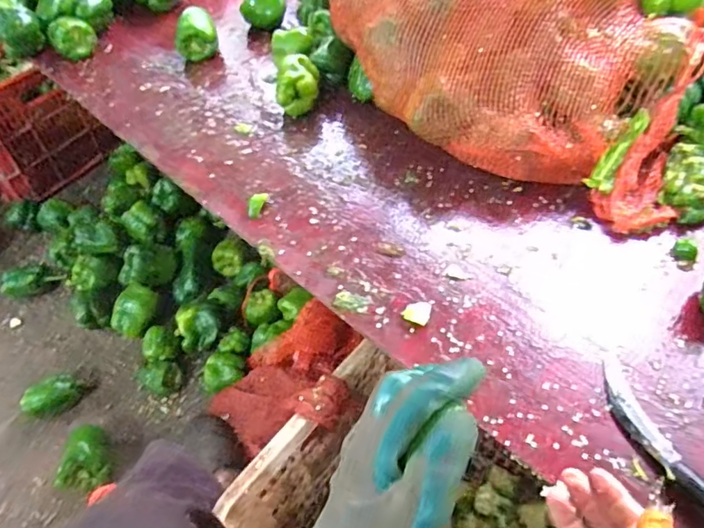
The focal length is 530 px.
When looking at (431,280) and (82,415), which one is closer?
(431,280)

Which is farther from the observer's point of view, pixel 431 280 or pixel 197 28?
pixel 197 28

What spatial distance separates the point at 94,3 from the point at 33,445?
72.4 centimetres

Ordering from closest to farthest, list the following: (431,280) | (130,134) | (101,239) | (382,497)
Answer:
(382,497) → (431,280) → (130,134) → (101,239)

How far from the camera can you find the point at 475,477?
2.531ft

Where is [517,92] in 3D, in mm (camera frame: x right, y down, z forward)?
(198, -205, 639)

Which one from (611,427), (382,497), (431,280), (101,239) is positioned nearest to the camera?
(382,497)

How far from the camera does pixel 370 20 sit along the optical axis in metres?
0.692

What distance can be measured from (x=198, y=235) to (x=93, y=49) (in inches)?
14.09

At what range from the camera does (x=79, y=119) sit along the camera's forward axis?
109.8 cm

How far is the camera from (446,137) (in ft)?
2.138

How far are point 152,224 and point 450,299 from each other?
624mm

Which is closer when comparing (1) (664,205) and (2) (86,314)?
(1) (664,205)

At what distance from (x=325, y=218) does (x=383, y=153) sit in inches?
5.56

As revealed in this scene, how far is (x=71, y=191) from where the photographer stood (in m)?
1.132

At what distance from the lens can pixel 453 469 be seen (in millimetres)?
292

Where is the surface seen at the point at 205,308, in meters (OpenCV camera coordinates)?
(-0.249, 0.075, 0.909)

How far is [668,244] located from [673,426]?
0.737 feet

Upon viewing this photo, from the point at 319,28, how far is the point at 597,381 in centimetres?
66.7

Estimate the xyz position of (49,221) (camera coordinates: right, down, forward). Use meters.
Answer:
(-0.580, -0.081, 1.024)

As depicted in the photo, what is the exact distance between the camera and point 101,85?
2.800ft

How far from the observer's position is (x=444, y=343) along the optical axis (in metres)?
0.554

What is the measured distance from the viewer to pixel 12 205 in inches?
41.01
